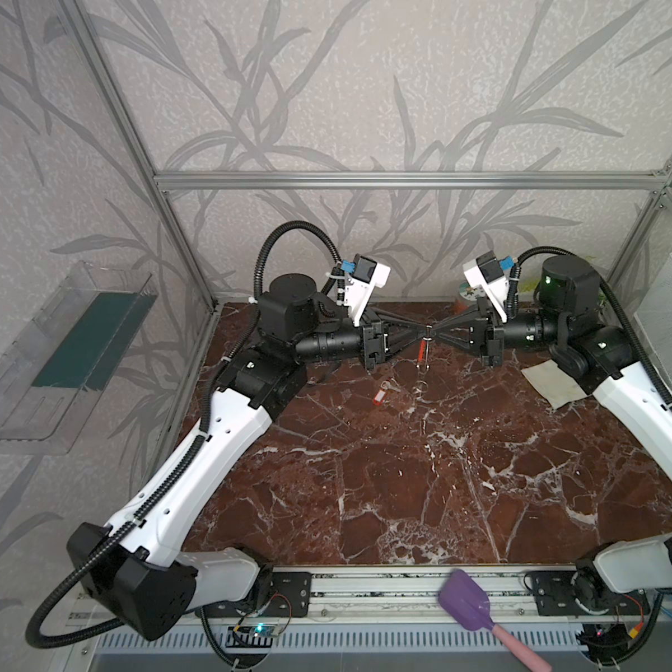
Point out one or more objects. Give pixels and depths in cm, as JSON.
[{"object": "key with red tag", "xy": [385, 386], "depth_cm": 105.0}, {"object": "purple pink toy shovel", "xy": [461, 598], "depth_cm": 73.6}]
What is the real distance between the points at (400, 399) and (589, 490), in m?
0.461
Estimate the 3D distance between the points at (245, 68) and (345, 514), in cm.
91.6
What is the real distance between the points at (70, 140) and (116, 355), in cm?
40.9
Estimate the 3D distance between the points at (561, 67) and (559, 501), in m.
0.881
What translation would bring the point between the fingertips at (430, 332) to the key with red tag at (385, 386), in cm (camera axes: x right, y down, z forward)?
-7.1, 13.3, 43.8
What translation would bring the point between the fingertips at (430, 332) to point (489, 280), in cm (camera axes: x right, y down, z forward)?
7.2, -6.9, -6.1
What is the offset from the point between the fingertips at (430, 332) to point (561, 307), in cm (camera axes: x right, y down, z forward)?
16.3, -3.3, -7.5
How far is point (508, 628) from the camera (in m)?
0.717
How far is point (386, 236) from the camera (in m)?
1.123
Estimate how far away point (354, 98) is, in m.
0.854
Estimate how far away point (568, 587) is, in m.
0.754
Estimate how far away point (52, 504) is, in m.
0.709
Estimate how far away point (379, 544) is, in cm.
81.0
